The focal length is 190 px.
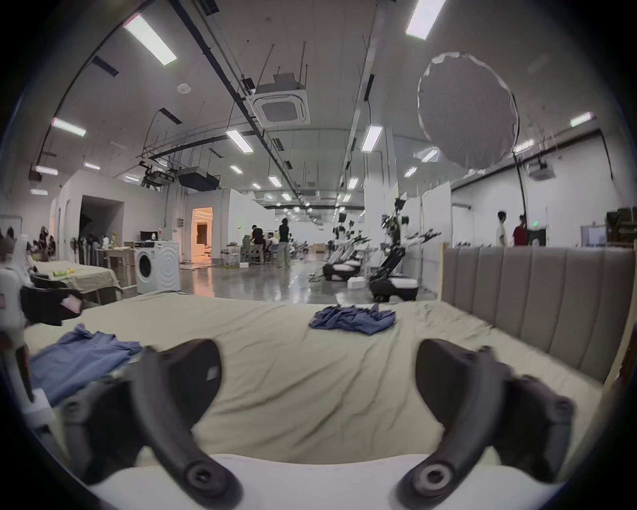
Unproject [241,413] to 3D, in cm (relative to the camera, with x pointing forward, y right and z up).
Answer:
(26.4, -15.0, -30.9)

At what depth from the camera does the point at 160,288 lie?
214.2 centimetres

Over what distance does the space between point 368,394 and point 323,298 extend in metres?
2.559

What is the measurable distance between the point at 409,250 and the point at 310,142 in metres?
5.422

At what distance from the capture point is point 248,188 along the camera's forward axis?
7360 mm

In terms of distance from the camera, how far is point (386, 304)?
1045 mm

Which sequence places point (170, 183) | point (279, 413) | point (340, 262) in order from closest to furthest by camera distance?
point (279, 413) < point (340, 262) < point (170, 183)

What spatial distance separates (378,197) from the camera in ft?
19.784

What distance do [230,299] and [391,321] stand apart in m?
0.899

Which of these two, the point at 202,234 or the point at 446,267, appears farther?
the point at 202,234

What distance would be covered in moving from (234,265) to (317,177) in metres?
4.910

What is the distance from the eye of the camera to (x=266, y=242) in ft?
21.776

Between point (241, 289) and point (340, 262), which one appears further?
point (340, 262)

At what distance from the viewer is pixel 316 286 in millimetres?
3780

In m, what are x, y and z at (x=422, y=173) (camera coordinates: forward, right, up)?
(6.482, 4.246, 3.334)

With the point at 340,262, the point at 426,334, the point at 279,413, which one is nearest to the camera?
the point at 279,413

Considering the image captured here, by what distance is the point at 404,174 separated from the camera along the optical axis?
6610 millimetres

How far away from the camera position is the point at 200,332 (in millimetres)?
585

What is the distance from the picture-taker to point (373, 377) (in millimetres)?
403

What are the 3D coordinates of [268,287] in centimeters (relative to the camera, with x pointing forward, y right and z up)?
(369.1, -100.9, -63.7)

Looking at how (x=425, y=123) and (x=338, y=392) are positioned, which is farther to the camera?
(x=425, y=123)

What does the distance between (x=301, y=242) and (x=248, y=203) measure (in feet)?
9.192

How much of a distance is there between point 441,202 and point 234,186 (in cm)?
746.2
